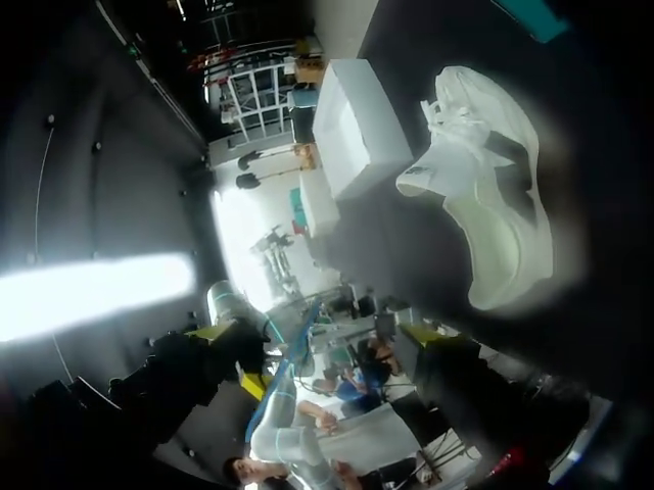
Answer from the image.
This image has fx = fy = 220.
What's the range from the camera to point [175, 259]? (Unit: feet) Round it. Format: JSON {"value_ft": 11}
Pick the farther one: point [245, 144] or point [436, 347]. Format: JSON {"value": "point [245, 144]"}
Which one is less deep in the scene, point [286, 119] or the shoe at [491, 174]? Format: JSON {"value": "shoe at [491, 174]"}
